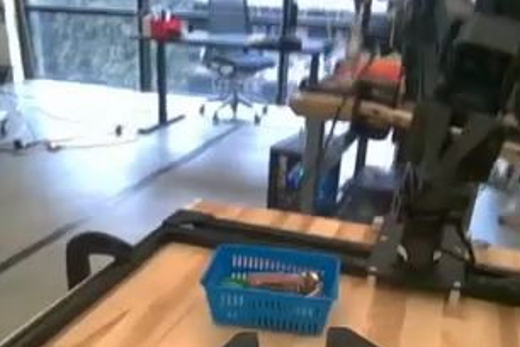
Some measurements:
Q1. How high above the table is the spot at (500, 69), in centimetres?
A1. Roughly 31 centimetres

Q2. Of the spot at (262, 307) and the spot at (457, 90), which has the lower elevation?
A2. The spot at (262, 307)

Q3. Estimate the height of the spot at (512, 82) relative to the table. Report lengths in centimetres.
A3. Roughly 30 centimetres

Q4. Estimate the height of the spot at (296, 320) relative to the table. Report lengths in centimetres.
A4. Roughly 2 centimetres

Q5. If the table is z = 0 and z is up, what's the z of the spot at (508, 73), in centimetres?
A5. Roughly 30 centimetres

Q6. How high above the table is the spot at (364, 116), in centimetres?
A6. Roughly 26 centimetres

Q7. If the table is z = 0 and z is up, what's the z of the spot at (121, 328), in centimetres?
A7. Roughly 0 centimetres

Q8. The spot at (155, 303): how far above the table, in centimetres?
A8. Roughly 0 centimetres

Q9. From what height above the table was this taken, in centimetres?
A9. Roughly 36 centimetres

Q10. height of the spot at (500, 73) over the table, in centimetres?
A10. Roughly 30 centimetres

